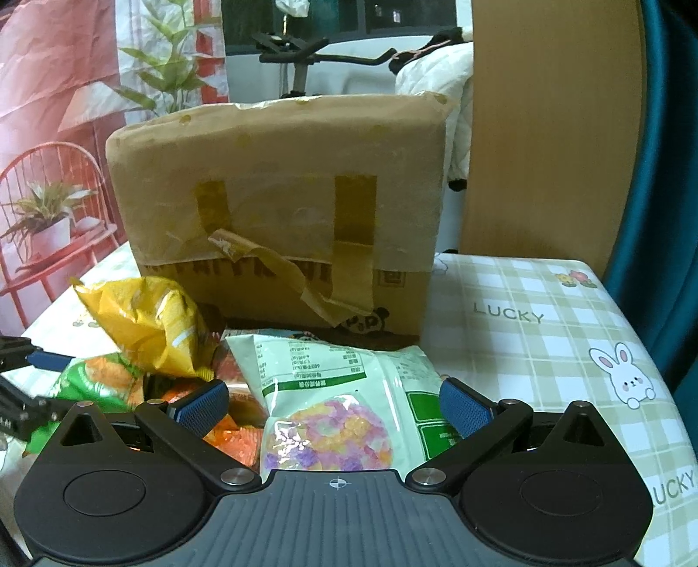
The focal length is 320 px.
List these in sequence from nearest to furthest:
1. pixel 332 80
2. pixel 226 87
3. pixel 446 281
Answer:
1. pixel 446 281
2. pixel 226 87
3. pixel 332 80

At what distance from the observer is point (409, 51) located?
818mm

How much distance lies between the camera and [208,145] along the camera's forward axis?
0.192m

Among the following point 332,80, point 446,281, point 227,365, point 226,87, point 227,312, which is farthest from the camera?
point 332,80

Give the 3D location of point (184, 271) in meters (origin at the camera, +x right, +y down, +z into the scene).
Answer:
(-0.143, -0.032, 0.267)

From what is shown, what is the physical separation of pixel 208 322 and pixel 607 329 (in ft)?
1.553

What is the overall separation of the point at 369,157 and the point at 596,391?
0.995 feet

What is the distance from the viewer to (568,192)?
18.51 inches

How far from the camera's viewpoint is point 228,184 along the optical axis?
0.696 ft

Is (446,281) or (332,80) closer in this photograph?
(446,281)

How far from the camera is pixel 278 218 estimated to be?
0.230 m

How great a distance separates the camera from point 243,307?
291 mm

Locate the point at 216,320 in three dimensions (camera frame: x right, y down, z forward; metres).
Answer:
(-0.124, 0.013, 0.301)

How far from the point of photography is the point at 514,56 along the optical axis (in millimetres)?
408

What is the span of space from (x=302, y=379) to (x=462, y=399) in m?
0.081

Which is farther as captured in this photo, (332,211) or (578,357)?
(578,357)

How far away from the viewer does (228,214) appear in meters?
0.228

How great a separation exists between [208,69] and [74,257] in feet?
2.636

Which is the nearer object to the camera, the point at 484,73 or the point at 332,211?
the point at 332,211

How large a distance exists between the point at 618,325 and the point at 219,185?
1.592 feet

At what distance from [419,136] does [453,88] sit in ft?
1.987

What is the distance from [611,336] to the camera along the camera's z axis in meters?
0.306

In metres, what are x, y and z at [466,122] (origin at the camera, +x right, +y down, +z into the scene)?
(0.296, -0.446, 0.658)
